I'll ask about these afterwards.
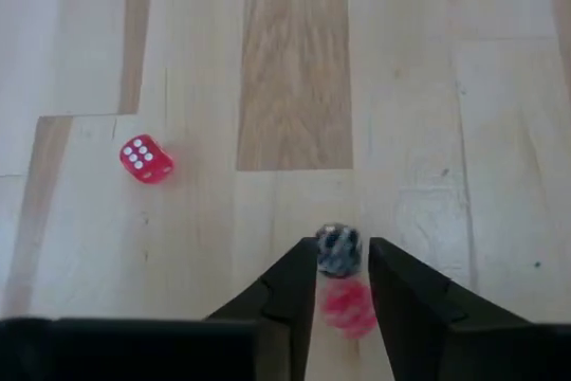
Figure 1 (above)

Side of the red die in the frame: left.
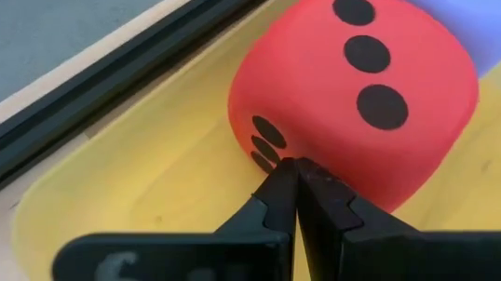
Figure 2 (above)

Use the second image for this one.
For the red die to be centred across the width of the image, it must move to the left.
